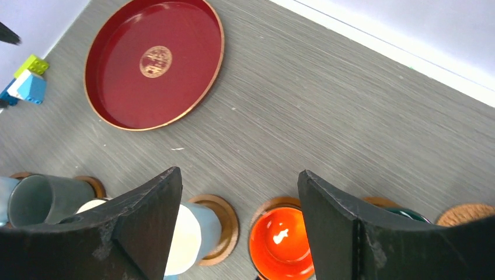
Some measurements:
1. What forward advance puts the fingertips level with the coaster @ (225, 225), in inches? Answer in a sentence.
Along where the gripper points, the separation between its tips and the coaster @ (225, 225) is 2.8 inches.
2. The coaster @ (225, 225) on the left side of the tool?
Yes
